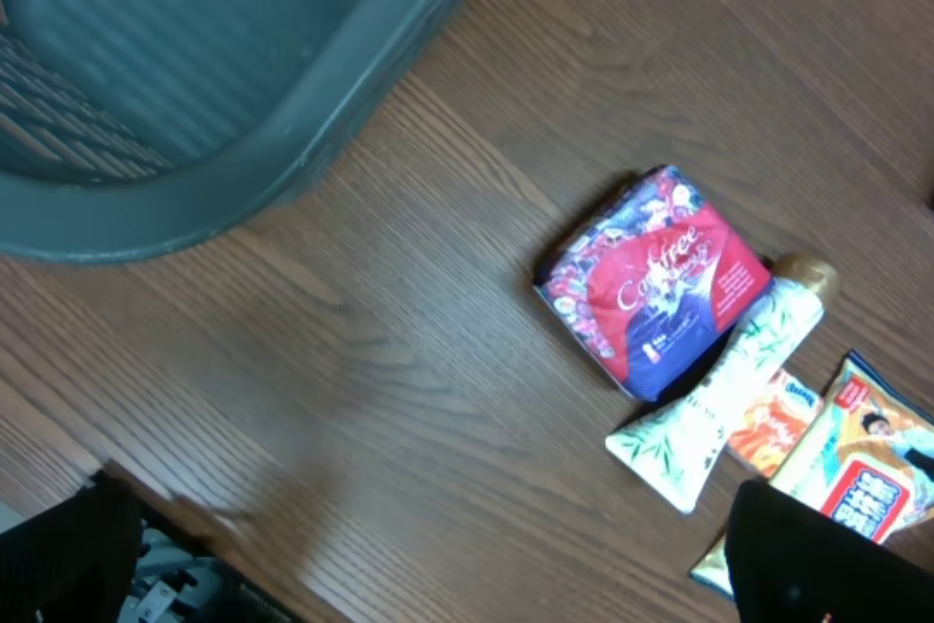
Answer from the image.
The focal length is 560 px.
what's the side-to-side gap from the fingers to the snack packet at (780, 414)
(a) 27.2 cm to the left
(b) 27.2 cm to the right
b
Determine whether the tube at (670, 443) is within 80 cm of the end-effector fingertips.
(a) Yes
(b) No
a
Report the distance the snack packet at (780, 414) lies ahead of the fingertips along the gripper's heading.
(a) 27.9 cm
(b) 41.0 cm
a
